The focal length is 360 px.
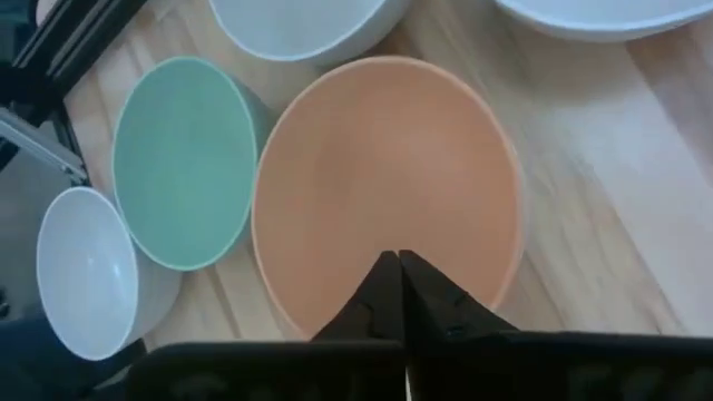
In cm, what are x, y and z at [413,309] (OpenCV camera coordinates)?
(1.2, 2.3, 7.9)

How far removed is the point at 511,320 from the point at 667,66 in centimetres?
16.9

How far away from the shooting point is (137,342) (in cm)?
39.0

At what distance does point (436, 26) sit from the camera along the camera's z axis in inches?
9.74

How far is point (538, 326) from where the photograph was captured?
0.226 meters

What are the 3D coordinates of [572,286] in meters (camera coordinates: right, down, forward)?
(0.129, 0.051, 0.217)

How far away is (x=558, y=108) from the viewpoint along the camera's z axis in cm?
21.7

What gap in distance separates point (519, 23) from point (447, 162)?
0.096 meters

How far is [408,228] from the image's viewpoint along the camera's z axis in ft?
0.832

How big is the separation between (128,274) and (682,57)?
47.1cm

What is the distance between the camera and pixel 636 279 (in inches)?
8.00

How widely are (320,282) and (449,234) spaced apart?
9.1 cm

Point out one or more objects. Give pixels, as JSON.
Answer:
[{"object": "orange bowl", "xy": [389, 177]}]

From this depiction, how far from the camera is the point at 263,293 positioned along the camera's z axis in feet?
1.052

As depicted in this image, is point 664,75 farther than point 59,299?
No

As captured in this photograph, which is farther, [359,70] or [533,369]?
[359,70]

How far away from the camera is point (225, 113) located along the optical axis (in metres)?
0.290

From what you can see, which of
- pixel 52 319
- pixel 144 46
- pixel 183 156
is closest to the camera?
pixel 183 156
